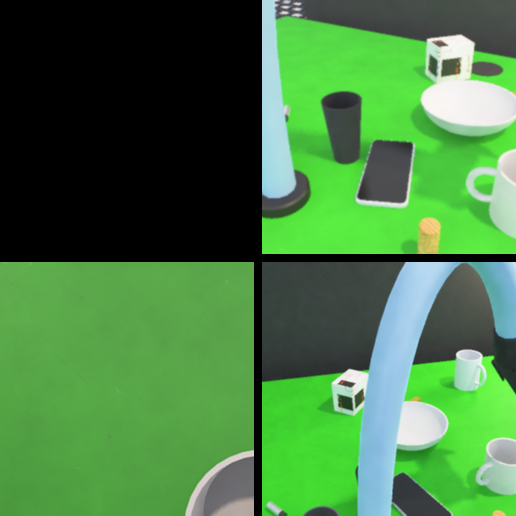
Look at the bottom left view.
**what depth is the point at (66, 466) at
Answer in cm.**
approx. 34.5 cm

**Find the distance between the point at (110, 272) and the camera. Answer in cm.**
approx. 36.0 cm

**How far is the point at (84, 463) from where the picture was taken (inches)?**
approx. 13.4 in

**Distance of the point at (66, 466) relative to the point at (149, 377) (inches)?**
approx. 3.8 in

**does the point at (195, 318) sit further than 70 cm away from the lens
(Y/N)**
N

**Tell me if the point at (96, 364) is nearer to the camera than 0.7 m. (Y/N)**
Y

